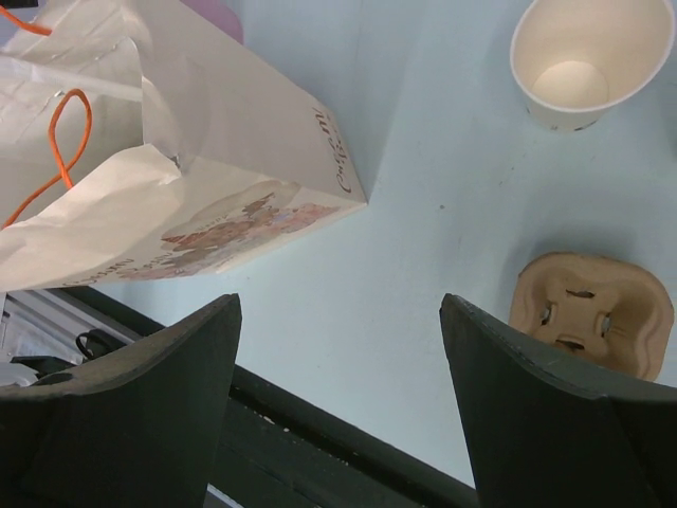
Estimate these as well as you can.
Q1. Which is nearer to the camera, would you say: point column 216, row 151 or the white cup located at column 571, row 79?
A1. Point column 216, row 151, by the look of it.

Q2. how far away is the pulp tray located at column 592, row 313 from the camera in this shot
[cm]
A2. Estimated at 34.2 cm.

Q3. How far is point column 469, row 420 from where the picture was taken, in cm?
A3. 11.8 cm, roughly.

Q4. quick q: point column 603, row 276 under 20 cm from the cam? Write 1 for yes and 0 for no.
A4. 0

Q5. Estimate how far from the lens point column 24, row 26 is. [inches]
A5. Looks like 8.9 in.

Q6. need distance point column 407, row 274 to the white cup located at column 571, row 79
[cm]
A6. I'd say 22.4 cm.

